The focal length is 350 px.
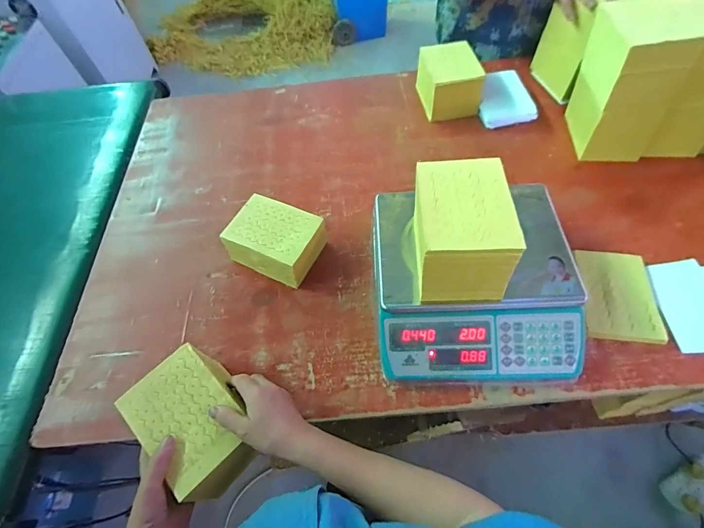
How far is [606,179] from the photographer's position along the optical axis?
73.5 cm

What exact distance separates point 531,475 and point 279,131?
132.5 centimetres

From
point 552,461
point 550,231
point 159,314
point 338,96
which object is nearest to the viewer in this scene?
point 550,231

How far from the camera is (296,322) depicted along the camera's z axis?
635mm

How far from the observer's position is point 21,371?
0.664m

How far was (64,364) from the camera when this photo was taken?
2.061ft

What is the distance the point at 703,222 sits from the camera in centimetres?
66.4

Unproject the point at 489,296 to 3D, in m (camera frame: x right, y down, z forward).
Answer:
(0.197, 0.047, 0.506)

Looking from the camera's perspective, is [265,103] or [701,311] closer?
[701,311]

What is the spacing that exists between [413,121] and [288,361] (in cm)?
65.3

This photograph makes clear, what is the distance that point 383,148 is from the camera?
836 millimetres

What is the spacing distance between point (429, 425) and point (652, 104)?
2.947 feet

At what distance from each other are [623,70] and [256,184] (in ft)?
2.437

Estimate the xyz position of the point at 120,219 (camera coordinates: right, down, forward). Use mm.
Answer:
(-527, -101, 802)

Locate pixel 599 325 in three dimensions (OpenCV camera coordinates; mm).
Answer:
(403, 100, 574)

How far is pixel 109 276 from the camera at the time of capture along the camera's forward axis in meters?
0.720

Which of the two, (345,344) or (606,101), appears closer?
(345,344)

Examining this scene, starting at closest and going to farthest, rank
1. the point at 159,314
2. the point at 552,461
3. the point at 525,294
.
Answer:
the point at 525,294 < the point at 159,314 < the point at 552,461

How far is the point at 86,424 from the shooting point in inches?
22.63

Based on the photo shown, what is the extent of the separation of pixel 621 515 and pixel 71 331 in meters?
1.610

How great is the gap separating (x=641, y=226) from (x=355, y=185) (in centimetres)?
56.0

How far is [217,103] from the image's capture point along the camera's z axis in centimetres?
99.3

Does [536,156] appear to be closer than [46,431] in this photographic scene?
No
